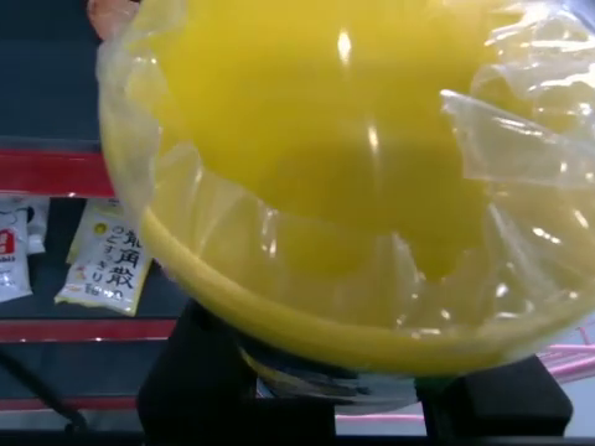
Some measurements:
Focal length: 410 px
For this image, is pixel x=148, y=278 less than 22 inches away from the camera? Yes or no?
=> No
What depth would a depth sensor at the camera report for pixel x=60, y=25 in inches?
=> 16.4 inches
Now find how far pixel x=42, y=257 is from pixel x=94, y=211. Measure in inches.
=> 4.6 inches
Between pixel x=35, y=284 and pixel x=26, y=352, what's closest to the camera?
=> Pixel x=35, y=284
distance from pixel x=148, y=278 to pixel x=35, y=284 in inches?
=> 7.2 inches
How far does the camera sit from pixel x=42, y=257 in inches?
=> 27.9 inches
